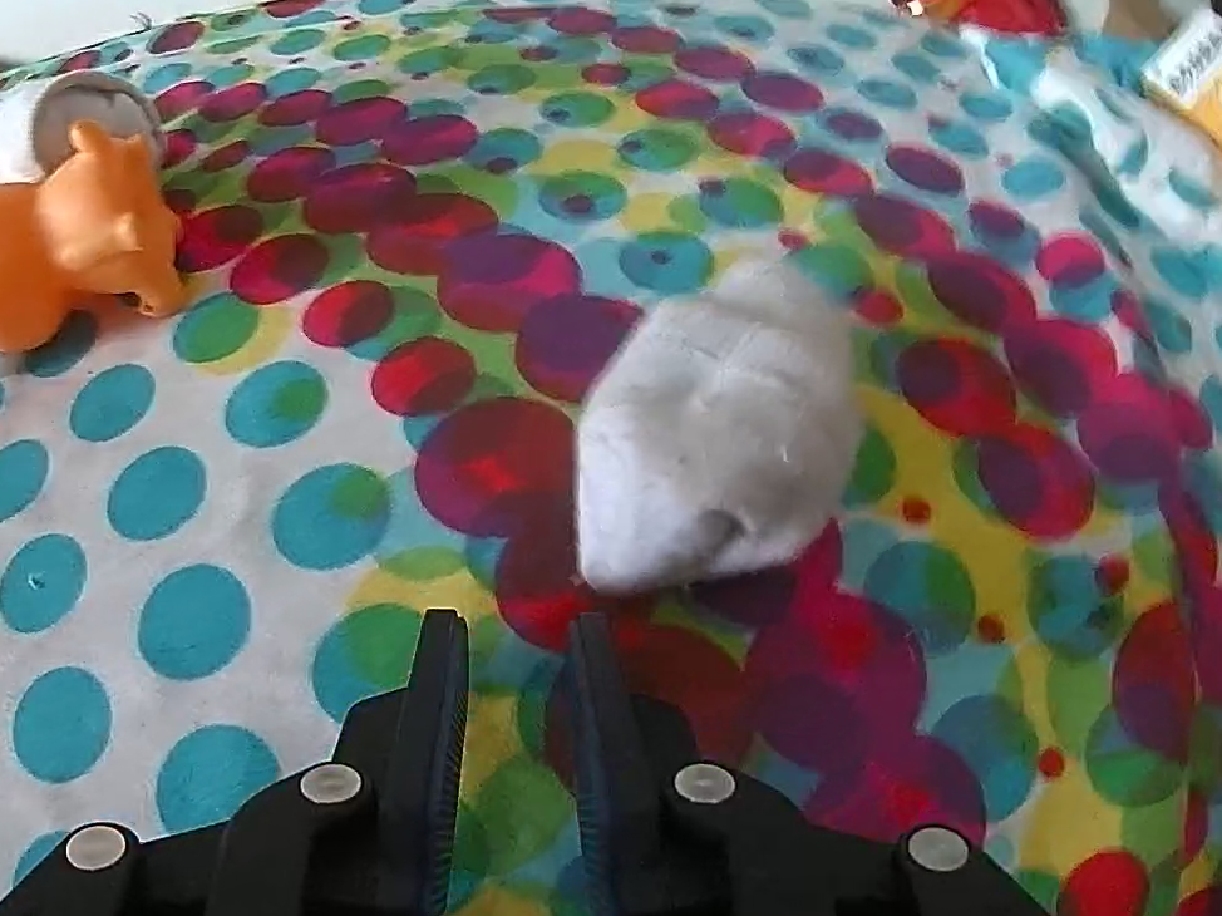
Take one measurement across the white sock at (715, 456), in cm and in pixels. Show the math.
Physical size ≈ 4.8 cm
Opposite edges: (700, 296), (728, 577)
Apparent size = √((728 - 700)² + (577 - 296)²) = 282 px
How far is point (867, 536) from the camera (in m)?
0.14
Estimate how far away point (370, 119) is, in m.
0.24
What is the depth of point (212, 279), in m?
0.20
